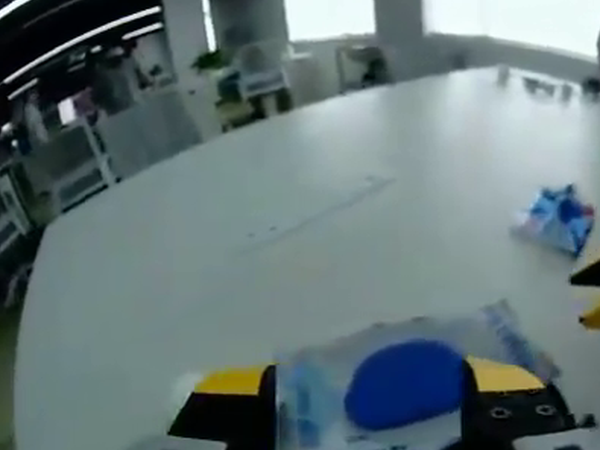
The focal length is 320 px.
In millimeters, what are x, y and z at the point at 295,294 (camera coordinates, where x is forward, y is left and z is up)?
(365, 6, -79)

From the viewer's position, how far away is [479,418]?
63 millimetres

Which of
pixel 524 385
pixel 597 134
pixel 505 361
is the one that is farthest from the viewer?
pixel 597 134

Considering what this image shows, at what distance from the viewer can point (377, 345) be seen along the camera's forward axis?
266mm

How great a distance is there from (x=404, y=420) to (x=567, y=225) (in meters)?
0.34

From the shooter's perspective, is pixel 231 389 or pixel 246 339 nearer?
pixel 231 389

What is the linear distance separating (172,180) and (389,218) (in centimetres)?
54.2

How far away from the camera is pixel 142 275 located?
452mm

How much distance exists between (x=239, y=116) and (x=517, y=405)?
336.1 cm

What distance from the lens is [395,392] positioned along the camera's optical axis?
22.3cm

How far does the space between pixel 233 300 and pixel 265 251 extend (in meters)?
0.09

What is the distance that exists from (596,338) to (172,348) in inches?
17.99

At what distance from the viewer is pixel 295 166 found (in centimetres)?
65.5

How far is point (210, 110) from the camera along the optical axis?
112.66 inches

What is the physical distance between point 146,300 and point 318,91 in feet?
10.61

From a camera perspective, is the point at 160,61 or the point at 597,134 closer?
the point at 597,134

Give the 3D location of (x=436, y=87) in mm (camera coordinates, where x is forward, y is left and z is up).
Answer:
(1089, -510, 540)

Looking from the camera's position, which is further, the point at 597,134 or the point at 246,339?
the point at 597,134

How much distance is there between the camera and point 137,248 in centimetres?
51.9

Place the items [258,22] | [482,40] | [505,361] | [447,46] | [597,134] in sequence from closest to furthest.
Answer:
[505,361], [597,134], [482,40], [447,46], [258,22]

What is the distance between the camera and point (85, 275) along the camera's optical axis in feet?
1.59

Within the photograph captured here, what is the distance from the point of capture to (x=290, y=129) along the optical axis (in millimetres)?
871

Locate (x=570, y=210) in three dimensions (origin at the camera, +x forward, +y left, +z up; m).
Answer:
(0.346, -0.386, 0.023)
